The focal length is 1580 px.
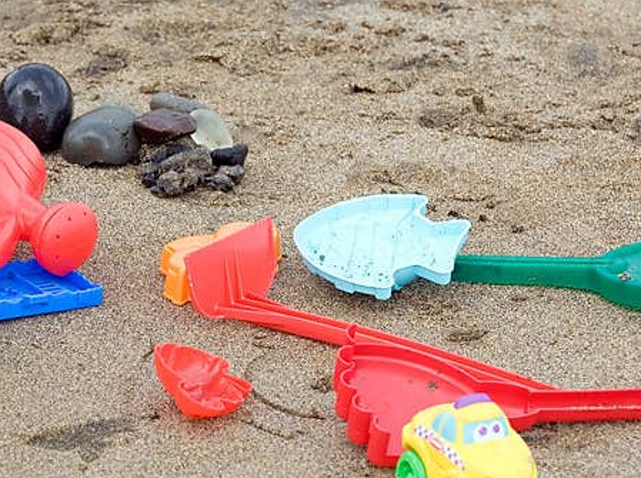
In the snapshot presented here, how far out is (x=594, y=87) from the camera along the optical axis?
4292 mm

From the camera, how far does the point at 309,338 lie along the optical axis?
307 cm

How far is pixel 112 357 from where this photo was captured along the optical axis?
297cm

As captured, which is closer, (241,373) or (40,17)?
(241,373)

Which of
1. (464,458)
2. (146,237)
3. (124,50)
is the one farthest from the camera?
(124,50)

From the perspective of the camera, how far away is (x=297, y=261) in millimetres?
3402

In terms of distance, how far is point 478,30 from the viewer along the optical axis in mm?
4595

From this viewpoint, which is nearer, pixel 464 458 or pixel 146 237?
pixel 464 458

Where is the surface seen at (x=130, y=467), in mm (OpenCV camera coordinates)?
(-317, 382, 2615)

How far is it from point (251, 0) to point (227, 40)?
0.31 meters

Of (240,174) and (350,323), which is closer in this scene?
(350,323)

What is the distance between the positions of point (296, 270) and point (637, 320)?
71cm

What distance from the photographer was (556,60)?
4.44 meters

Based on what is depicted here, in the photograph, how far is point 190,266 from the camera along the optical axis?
123 inches

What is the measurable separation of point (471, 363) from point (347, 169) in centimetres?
102

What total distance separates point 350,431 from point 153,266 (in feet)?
2.64

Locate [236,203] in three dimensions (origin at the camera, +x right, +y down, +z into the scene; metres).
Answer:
(-0.19, -0.08, 3.63)

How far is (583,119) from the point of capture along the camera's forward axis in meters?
4.11

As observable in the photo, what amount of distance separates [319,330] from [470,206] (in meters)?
0.75

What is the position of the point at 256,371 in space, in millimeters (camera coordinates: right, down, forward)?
(-120, 248, 2949)

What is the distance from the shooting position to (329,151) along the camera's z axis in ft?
12.8

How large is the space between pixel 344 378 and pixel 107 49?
6.10ft

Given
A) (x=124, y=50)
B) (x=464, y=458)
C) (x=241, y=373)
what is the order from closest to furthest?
(x=464, y=458) → (x=241, y=373) → (x=124, y=50)
